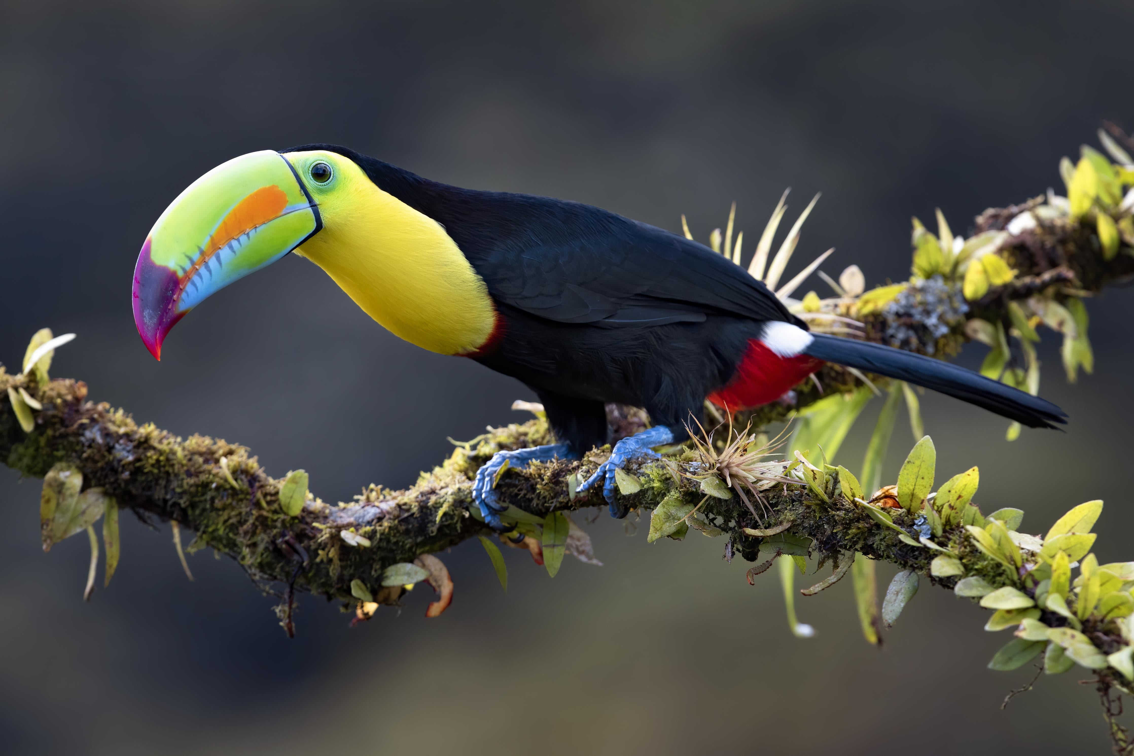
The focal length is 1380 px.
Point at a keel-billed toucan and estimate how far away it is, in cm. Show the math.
Position in the image: (520, 294)
Edge pixels: (167, 212), (1065, 416)
Size in the image = √((1065 - 167)² + (416 - 212)²) = 921 px
Real size ≈ 47.0 cm
Distance from the camera = focal length · real size / size in the image = 1380 · 47.0 / 921 = 70.4 cm
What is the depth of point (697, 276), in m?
0.723
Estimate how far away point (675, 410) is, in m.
0.702
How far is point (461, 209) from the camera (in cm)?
70.6
